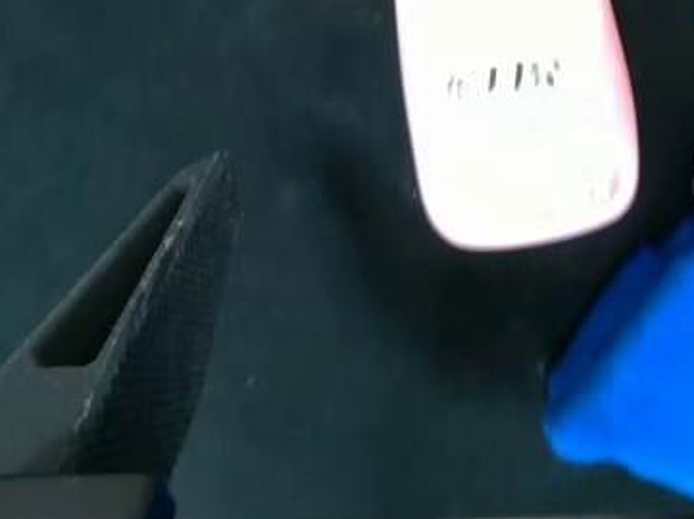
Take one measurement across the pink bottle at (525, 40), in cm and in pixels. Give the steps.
Real size ~ 4.7 cm
Edges: (399, 49), (618, 34)
Apparent size = sqrt((618 - 399)**2 + (49 - 34)**2) = 220 px
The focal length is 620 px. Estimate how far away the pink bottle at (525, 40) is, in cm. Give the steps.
Depth = focal length * real size / apparent size = 620 * 4.7 / 220 = 13.2 cm
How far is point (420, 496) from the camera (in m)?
0.214
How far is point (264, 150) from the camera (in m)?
0.167
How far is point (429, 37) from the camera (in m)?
0.130
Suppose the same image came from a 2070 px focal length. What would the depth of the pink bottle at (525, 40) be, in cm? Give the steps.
Depth = focal length * real size / apparent size = 2070 * 4.7 / 220 = 44.2 cm
